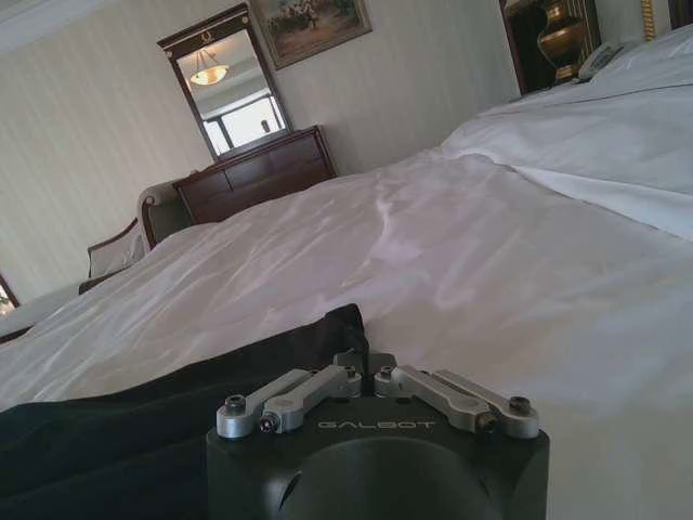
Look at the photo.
please estimate depth for the spot at (x=291, y=68)
(Unit: m) Tell me briefly.
Looks like 3.30 m.

From where the camera stands, is the spot at (x=182, y=235) or the spot at (x=481, y=131) closer? Tell me briefly.
The spot at (x=481, y=131), I think.

Compute the depth of the spot at (x=295, y=145) in camera coordinates. (Unit: m) Tell me briefly.
3.02 m from the camera.

What's the distance between the spot at (x=182, y=235) and the spot at (x=291, y=68), in m? Tell me briefly.
Straight line: 2.24 m.

Is the spot at (x=508, y=93) less than 7 m from the camera?
yes

If I drew a straight line from the spot at (x=90, y=66) to the spot at (x=25, y=189), how long would it be, in m? Tell me briefly.
I get 1.22 m.

depth of the spot at (x=25, y=189)
(Unit: m) Tell me briefly.
I'd say 3.63 m.

